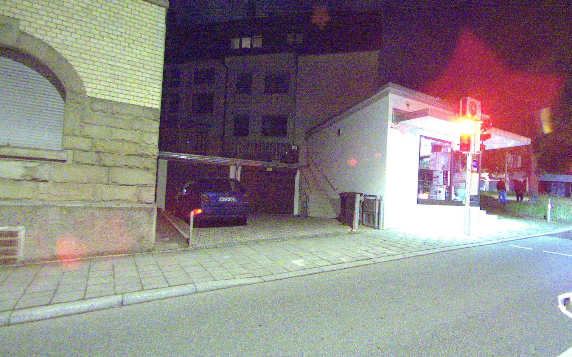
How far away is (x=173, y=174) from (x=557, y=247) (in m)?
12.4

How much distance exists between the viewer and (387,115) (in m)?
9.00

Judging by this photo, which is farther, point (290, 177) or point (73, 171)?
point (290, 177)

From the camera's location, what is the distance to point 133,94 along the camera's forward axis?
5462 millimetres

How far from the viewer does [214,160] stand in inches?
494

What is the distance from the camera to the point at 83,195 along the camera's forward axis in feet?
16.6

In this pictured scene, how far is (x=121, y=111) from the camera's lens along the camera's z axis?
5.32 m

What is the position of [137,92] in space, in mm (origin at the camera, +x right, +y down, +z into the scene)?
(-2844, -1590, 5533)

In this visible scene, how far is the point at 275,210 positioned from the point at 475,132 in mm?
8278

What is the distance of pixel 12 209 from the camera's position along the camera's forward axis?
4554mm

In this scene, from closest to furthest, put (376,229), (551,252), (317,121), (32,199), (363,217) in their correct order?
(32,199), (551,252), (376,229), (363,217), (317,121)

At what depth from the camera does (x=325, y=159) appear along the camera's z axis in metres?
13.7

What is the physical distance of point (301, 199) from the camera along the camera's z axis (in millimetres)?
13045

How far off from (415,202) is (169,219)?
7.83 metres

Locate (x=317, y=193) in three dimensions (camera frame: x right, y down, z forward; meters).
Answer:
(1.35, 0.58, 13.42)

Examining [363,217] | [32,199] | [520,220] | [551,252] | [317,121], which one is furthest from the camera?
[317,121]

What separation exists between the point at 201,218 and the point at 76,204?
188 inches

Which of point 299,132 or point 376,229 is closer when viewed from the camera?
point 376,229

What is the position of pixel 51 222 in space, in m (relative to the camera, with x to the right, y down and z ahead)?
(-3.87, 0.65, 4.80)

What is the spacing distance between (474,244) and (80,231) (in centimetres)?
845

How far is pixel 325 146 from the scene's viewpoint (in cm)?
1374

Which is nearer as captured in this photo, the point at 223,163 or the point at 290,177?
the point at 223,163

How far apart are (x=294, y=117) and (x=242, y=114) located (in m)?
3.75
